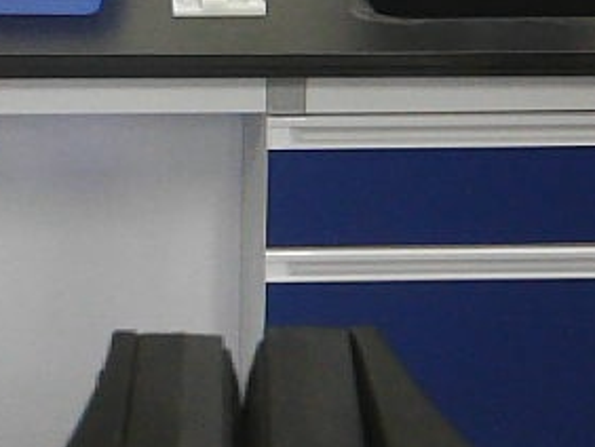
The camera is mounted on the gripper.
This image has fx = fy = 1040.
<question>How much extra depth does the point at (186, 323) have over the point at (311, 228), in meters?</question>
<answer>Roughly 0.44 metres.</answer>
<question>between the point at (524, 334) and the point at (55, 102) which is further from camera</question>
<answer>The point at (524, 334).</answer>
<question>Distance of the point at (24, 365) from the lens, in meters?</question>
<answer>Roughly 1.52 metres.</answer>
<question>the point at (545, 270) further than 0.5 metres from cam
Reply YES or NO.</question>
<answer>YES.</answer>
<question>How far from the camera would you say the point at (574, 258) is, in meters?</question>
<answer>Roughly 1.11 metres.</answer>
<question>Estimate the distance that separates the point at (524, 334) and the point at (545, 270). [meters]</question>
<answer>Roughly 0.07 metres.</answer>
